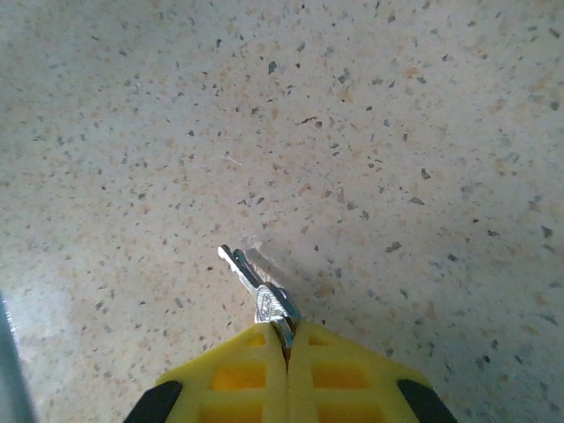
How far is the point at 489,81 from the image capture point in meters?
0.09

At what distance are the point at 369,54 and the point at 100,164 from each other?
0.411 feet

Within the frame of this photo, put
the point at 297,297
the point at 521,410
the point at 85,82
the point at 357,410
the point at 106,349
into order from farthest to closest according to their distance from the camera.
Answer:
the point at 85,82 → the point at 106,349 → the point at 297,297 → the point at 521,410 → the point at 357,410

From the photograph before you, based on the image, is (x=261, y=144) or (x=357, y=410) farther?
(x=261, y=144)

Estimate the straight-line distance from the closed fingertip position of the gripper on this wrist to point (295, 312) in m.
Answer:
0.008

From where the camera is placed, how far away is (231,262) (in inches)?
4.64

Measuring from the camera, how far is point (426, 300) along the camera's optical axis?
92 millimetres

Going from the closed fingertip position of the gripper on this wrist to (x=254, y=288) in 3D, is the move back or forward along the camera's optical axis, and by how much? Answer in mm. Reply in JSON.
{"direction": "forward", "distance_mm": 18}

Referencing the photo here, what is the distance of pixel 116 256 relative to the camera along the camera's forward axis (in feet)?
0.49

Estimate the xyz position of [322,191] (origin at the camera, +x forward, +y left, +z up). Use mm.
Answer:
(108, -12, 7)

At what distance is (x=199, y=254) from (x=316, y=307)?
0.160 ft

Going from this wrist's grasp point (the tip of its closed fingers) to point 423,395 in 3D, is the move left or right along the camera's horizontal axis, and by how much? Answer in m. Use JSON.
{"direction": "right", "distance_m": 0.023}

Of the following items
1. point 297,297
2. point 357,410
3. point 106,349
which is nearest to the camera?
point 357,410

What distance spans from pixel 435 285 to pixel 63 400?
0.17 metres

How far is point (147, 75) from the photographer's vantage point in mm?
148

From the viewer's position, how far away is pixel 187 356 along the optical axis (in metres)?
0.13

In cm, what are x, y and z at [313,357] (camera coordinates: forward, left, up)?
(7.2, -0.6, -3.0)

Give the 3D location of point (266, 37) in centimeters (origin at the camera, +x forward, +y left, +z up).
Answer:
(12.1, 0.6, 6.3)

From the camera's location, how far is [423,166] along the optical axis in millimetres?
95

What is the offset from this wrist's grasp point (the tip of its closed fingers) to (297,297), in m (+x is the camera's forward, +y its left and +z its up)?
(0.016, -0.003, 0.009)

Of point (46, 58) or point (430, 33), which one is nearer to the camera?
point (430, 33)

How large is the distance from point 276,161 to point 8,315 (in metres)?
0.18

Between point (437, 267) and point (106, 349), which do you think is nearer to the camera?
point (437, 267)

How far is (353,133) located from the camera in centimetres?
10.4

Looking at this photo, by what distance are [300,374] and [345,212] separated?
5.2 centimetres

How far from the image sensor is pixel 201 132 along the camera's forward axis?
132 mm

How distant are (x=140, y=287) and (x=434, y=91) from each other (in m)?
0.13
